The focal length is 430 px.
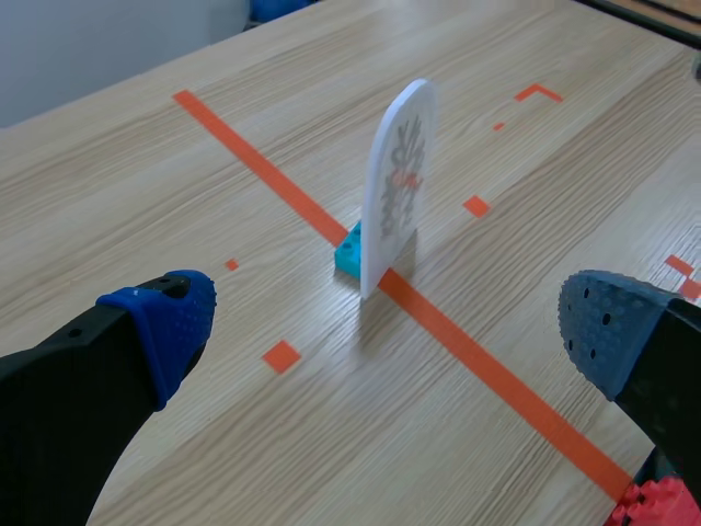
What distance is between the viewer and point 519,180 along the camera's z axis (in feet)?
1.32

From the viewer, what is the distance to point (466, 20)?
1.871 feet

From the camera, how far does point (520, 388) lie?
0.954 feet

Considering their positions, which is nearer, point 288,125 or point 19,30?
point 288,125

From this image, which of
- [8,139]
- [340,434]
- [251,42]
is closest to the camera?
[340,434]

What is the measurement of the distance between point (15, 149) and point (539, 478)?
1.731ft

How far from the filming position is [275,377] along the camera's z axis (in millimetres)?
293

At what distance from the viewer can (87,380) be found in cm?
7.3

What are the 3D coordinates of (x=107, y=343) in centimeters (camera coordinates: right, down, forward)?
(-4.5, 1.3, 7.8)

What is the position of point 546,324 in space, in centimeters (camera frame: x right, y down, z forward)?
(14.2, 4.0, 31.8)

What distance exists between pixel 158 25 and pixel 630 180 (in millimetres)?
1258

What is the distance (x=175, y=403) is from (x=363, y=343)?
5.17 inches

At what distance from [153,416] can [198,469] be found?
0.154ft

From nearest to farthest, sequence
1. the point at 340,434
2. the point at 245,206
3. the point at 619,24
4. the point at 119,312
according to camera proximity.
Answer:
the point at 119,312, the point at 340,434, the point at 245,206, the point at 619,24

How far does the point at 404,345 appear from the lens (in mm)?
307

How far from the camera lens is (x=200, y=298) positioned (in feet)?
0.35

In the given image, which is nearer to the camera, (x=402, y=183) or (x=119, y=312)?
(x=119, y=312)

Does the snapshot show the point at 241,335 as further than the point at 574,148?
No

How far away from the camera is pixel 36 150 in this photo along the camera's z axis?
414 mm

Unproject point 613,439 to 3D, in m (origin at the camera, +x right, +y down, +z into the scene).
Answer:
(0.166, 0.108, 0.272)

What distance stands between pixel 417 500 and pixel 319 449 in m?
0.07

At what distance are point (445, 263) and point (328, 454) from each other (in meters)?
0.17

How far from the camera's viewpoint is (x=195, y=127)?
0.44 metres
